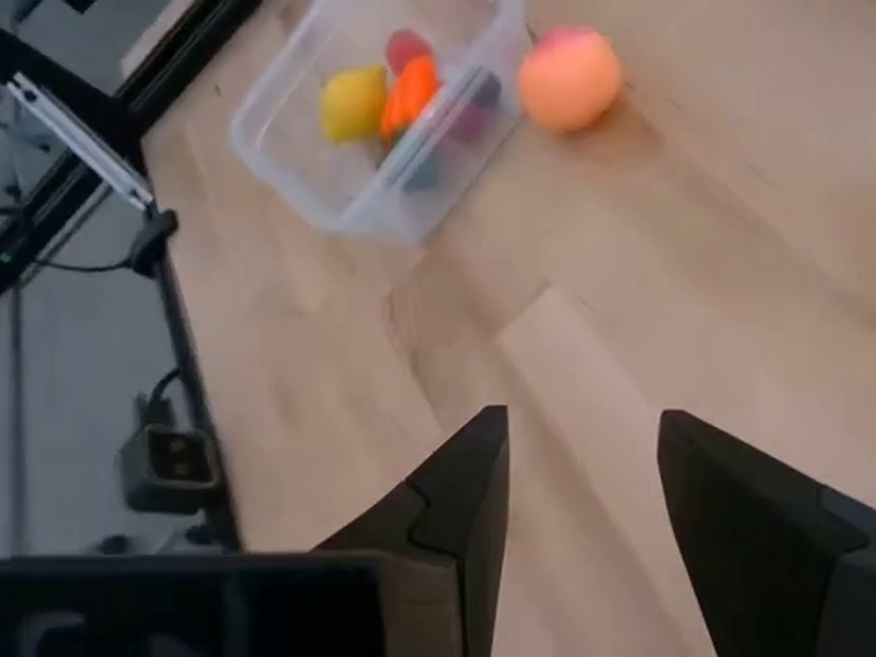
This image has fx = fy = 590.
Comparing the peach-pink ball at (572, 72) and the yellow lemon at (353, 97), the more distant object is the yellow lemon.
To grasp the peach-pink ball at (572, 72), the gripper must open about 5.3 cm.
Taking depth into account, the yellow lemon at (353, 97) and the peach-pink ball at (572, 72) are 16.4 cm apart.
